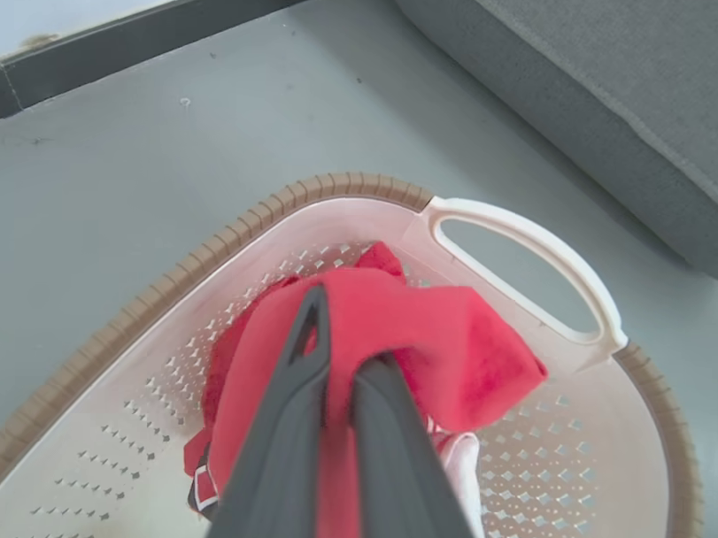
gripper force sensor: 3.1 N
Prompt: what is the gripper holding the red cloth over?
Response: a white laundry basket

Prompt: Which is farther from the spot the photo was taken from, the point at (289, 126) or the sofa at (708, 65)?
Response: The point at (289, 126)

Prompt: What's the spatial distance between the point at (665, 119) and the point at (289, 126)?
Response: 0.308 m

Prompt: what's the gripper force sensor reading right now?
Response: the gripper force sensor reads 3.1 N.

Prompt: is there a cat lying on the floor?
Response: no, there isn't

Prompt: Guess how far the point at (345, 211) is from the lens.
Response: 0.208 m

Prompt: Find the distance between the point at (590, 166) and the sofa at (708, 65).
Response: 0.123 m

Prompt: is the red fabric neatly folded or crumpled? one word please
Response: crumpled

